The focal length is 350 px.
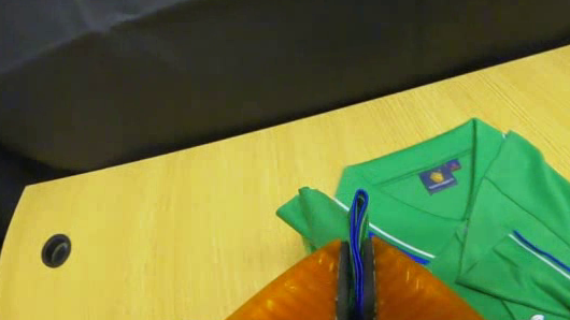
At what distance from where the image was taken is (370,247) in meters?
0.138

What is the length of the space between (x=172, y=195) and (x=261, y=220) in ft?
0.357

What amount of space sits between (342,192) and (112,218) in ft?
0.808

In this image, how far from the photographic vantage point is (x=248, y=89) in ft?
1.136

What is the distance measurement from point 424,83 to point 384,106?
0.065 metres

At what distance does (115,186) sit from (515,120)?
1.451 ft

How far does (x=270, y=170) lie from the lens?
1.071 ft

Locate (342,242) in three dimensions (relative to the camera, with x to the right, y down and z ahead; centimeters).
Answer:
(2.4, 4.2, 14.8)

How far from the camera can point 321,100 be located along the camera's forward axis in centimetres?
36.2

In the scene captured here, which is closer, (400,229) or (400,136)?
(400,229)

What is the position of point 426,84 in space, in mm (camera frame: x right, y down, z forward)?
(161, -97, 361)

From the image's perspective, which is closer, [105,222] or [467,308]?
[467,308]

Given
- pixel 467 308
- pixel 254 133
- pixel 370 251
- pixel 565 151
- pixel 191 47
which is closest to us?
pixel 467 308

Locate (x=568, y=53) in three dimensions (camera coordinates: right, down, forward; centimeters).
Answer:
(36.4, -14.7, 31.3)

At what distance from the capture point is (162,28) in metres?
0.287

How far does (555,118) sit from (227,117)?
34.2 centimetres

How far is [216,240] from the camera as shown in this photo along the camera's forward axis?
0.928 feet

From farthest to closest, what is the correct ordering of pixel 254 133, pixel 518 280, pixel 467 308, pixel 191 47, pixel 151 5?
pixel 254 133 → pixel 191 47 → pixel 151 5 → pixel 518 280 → pixel 467 308

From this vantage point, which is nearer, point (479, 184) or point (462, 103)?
point (479, 184)

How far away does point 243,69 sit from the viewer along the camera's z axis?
0.327m

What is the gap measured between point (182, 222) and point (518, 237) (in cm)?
27.8

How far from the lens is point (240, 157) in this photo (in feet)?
1.156

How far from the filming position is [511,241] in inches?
7.86
